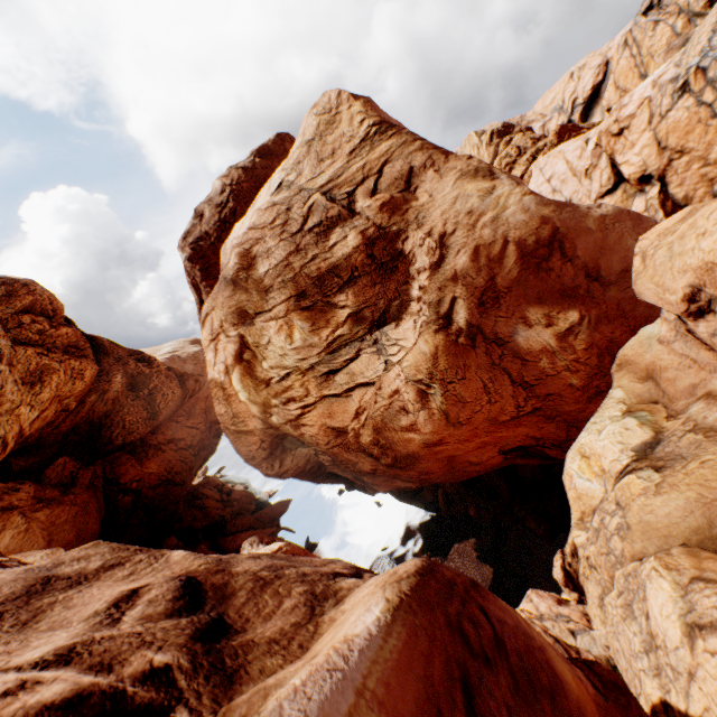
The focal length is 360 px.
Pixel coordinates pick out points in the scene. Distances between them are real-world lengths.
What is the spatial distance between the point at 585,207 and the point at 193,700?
21.7 metres

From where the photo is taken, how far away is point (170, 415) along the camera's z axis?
37.2 meters

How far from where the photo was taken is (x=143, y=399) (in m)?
32.7

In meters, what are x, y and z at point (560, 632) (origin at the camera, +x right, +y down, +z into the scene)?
(6.84, 9.26, 12.12)

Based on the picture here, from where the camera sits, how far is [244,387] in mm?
22188

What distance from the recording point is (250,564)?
5.45 metres

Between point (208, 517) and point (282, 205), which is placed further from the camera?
point (208, 517)

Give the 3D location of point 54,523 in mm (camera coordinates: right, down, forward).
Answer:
(-22497, 12222, 26516)

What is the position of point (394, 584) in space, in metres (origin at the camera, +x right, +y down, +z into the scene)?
(0.38, 2.35, 3.73)

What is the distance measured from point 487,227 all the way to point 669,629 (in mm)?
15797

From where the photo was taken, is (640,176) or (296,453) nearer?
(296,453)

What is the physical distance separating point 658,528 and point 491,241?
42.9 ft

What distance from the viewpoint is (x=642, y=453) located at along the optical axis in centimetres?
1010

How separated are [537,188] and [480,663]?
63948mm

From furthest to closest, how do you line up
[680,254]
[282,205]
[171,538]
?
[171,538] → [282,205] → [680,254]

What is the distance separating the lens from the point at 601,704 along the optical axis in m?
5.54

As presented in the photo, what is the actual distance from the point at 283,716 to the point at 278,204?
24.5 metres

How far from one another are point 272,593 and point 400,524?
35.5 m

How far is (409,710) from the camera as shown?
2.79 meters

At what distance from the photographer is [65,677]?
8.53ft

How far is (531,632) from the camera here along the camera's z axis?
529 cm

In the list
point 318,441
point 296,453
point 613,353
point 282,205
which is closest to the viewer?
point 613,353

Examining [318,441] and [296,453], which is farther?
[296,453]
